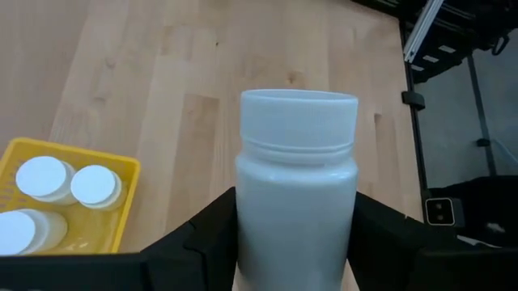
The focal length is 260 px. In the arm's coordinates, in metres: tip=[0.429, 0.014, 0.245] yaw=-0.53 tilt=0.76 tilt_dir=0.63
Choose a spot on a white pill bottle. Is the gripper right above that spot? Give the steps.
White pill bottle: pixel (297, 190)
Where the gripper would land: (285, 194)
Offset right in the image ~ -0.013 m (measured parallel to the ground, though from here the point appears right of the landing spot)
Offset up in the image ~ -0.005 m
Image right, in the arm's axes = (cos(yaw), sin(yaw)) = (cos(-0.53), sin(-0.53)) = (0.863, -0.506)
Image up, in the arm's axes = (-sin(yaw), cos(yaw)) = (0.506, 0.863)
Move = offset right * image right + offset up * image up = -0.013 * (0.863, -0.506) + (-0.005) * (0.506, 0.863) = (-0.014, 0.002) m
New position = tip + move = (0.429, 0.014) + (-0.014, 0.002) = (0.415, 0.016) m
Distance to move = sqrt((-0.014)**2 + 0.002**2) = 0.014 m
Lined up (within 0.02 m)? 0.014 < 0.02, so yes
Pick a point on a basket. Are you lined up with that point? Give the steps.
Basket: pixel (65, 203)
Where the gripper would land: (285, 194)
Offset right in the image ~ -0.144 m
Offset up in the image ~ 0.016 m (measured parallel to the ground, though from here the point appears below the landing spot)
Image right, in the arm's axes = (cos(yaw), sin(yaw)) = (cos(-0.53), sin(-0.53)) = (0.863, -0.506)
Image up, in the arm's axes = (-sin(yaw), cos(yaw)) = (0.506, 0.863)
Move = offset right * image right + offset up * image up = -0.144 * (0.863, -0.506) + 0.016 * (0.506, 0.863) = (-0.116, 0.087) m
New position = tip + move = (0.429, 0.014) + (-0.116, 0.087) = (0.313, 0.101) m
Distance to move = sqrt((-0.116)**2 + 0.087**2) = 0.145 m
Lined up (within 0.02 m)? 0.145 >= 0.02, so no
